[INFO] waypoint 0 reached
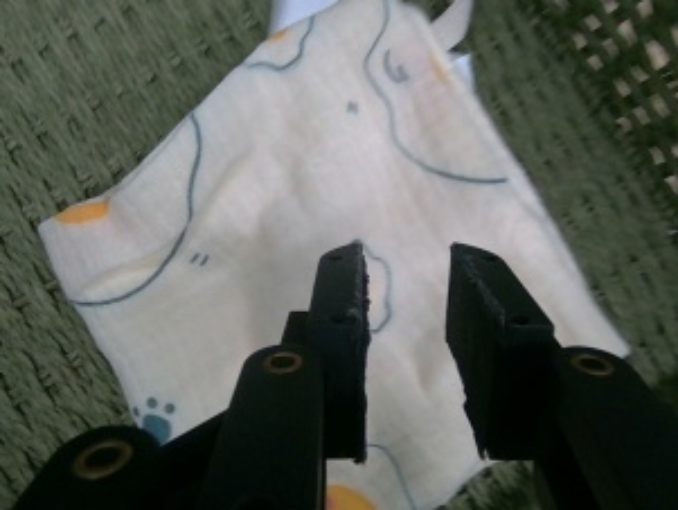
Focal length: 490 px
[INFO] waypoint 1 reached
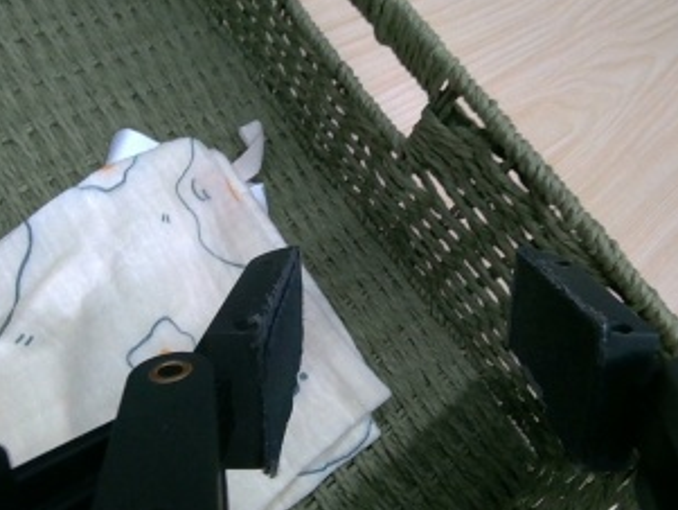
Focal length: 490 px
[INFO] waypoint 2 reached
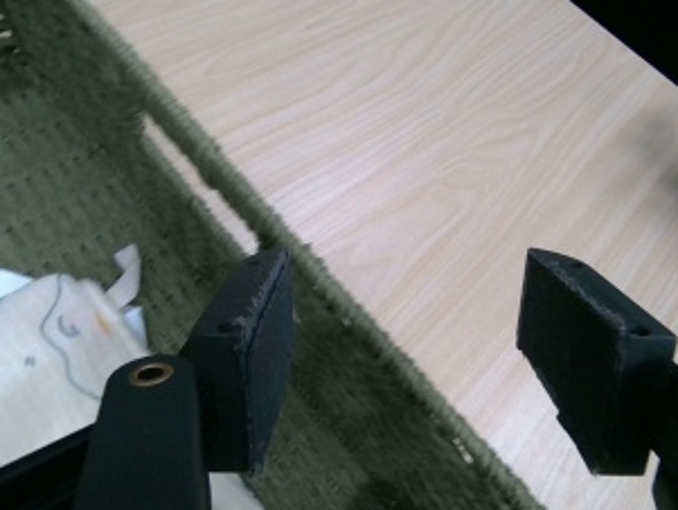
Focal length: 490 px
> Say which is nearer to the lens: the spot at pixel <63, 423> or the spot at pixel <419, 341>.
spot at pixel <63, 423>
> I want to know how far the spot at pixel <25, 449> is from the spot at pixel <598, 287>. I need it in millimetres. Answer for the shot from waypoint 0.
208
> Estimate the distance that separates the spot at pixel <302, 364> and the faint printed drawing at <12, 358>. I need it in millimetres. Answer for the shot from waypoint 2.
123
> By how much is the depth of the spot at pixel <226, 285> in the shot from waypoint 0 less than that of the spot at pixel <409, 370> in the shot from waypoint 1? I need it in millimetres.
71
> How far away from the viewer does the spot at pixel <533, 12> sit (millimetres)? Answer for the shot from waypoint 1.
358
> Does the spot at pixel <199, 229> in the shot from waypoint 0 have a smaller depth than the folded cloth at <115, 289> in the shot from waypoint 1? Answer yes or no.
yes
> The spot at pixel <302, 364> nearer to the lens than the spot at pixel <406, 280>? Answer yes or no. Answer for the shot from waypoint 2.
yes
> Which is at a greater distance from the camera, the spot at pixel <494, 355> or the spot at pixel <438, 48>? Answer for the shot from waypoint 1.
spot at pixel <494, 355>
